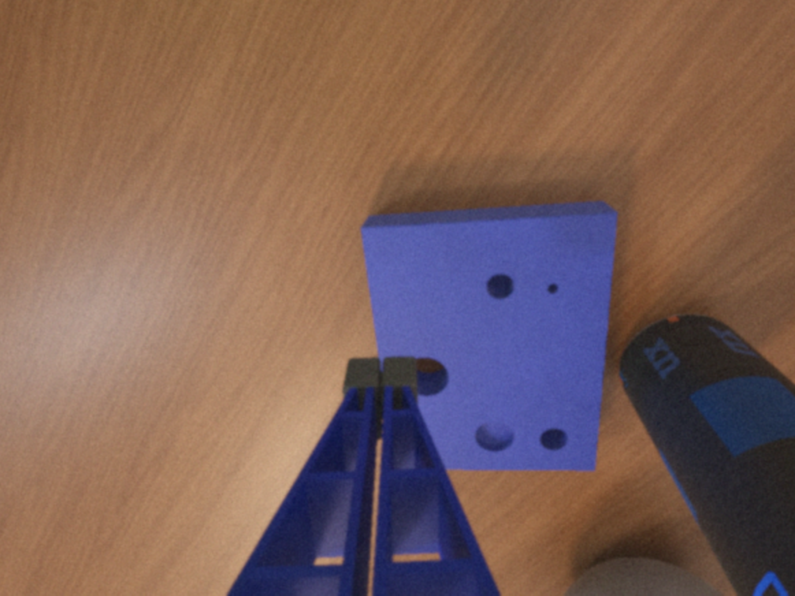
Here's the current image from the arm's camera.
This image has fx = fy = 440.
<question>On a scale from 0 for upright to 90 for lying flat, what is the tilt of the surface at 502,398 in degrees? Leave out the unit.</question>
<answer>90</answer>
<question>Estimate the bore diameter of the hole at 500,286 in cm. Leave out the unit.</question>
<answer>1.1</answer>
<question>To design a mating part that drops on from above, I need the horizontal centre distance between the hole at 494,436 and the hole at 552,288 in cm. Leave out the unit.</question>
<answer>8.0</answer>
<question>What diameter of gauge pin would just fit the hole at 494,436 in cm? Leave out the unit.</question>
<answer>1.8</answer>
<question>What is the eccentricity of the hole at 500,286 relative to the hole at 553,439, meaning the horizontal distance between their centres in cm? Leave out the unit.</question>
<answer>8.3</answer>
